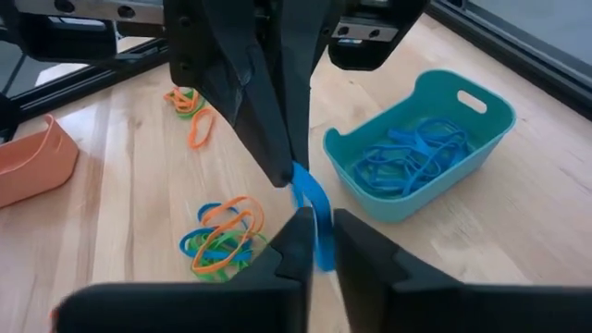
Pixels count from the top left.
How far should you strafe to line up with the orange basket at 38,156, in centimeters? left: 34.4 cm
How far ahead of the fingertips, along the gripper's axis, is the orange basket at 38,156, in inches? 10.5 in
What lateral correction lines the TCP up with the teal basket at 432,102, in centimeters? right: 13.4 cm
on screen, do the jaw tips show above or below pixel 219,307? above
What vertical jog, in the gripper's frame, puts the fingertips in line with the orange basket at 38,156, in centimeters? down: 6.4 cm
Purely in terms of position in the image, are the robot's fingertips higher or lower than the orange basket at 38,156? lower
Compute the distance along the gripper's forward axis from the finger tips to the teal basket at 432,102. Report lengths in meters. 0.229 m
